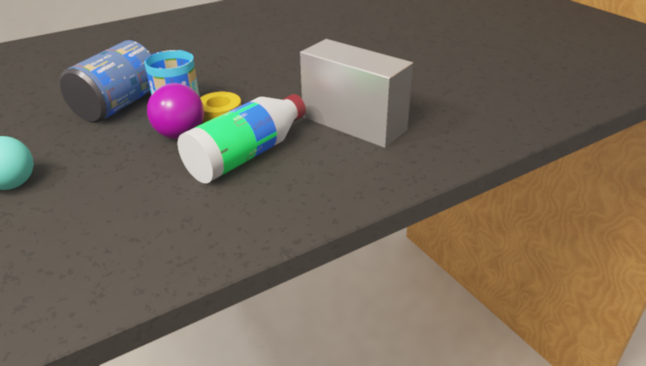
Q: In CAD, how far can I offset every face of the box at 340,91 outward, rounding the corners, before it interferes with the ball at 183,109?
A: Roughly 12.3 centimeters.
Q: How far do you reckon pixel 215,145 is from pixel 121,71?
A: Roughly 22.0 centimeters.
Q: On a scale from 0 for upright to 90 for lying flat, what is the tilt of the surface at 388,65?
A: Roughly 90 degrees.
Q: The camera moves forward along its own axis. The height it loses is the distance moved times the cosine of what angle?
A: Roughly 54 degrees.
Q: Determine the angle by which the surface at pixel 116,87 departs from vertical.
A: Roughly 13 degrees.
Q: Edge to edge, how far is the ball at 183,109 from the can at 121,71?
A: Roughly 5.8 centimeters.
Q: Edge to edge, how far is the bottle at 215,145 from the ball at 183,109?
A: Roughly 3.4 centimeters.
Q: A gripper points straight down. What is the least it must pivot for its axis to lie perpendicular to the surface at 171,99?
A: Roughly 38 degrees.
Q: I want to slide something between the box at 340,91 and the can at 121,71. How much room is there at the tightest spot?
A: Roughly 21.0 centimeters.
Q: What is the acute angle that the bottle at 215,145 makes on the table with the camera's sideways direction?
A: Roughly 48 degrees.
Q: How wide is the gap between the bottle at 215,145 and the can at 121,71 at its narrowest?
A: Roughly 14.9 centimeters.
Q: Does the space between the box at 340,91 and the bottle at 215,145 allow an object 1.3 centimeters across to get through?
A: Yes.
